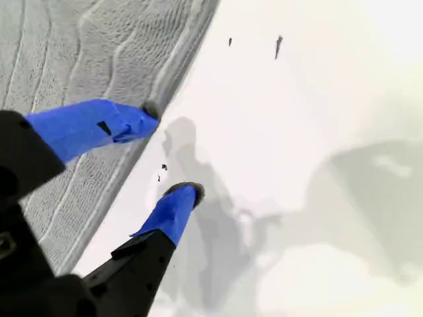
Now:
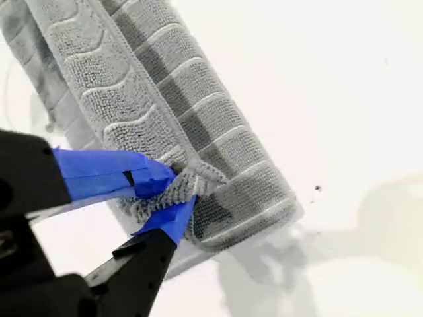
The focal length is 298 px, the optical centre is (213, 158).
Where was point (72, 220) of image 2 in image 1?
out of view
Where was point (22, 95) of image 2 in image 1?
out of view
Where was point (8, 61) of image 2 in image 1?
out of view
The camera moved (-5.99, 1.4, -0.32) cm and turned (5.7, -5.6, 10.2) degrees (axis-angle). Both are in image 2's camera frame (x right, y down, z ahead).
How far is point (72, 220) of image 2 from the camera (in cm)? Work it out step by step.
Match in image 1: out of view, so can't triangulate
Depth ~ 30.5 cm
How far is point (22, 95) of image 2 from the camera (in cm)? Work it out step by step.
Match in image 1: out of view, so can't triangulate
Depth ~ 32.3 cm
